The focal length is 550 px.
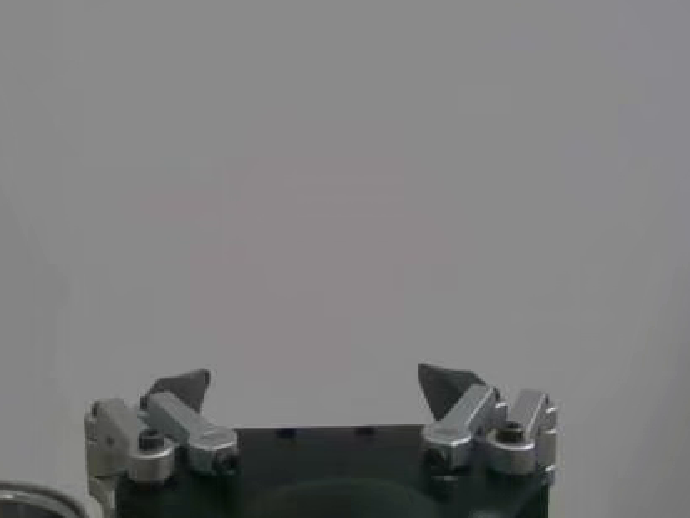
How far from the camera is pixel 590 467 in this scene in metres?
0.568

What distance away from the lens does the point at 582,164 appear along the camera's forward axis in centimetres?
59.7

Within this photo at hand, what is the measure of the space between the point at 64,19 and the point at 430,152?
0.453 metres

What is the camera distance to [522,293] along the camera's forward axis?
0.585 metres

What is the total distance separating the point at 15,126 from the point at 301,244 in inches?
14.23

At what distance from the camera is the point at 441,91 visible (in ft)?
1.982

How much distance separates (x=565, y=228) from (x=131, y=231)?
0.465 m

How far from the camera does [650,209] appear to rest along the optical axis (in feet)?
1.943

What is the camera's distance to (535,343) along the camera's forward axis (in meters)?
0.580

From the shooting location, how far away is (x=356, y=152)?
599 millimetres

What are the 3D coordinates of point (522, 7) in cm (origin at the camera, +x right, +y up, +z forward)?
(18.9, 27.1, 60.8)

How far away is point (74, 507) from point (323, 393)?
28.0 cm

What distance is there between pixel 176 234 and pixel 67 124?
0.184 metres

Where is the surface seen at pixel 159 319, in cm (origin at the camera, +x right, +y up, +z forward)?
(-20.2, -6.6, 58.4)

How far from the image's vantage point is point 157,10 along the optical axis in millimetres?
618

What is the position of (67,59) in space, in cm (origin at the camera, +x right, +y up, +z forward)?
(-32.3, 23.2, 61.3)

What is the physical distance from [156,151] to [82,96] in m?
0.112

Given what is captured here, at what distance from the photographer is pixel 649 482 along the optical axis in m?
0.566
